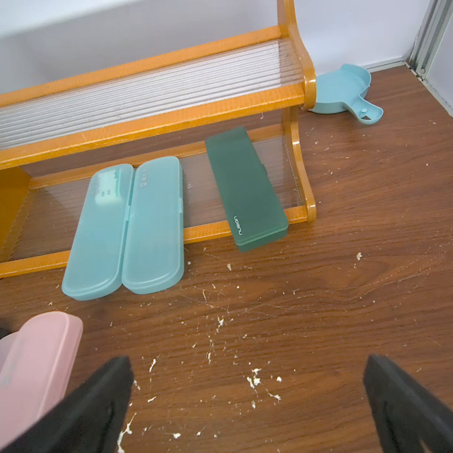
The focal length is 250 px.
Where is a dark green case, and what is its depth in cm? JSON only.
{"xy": [252, 205], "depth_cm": 33.9}
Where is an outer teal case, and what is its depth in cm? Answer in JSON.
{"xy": [154, 242], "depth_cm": 34.2}
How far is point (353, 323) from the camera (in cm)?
28.5
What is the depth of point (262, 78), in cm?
29.1
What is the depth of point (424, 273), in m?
0.300
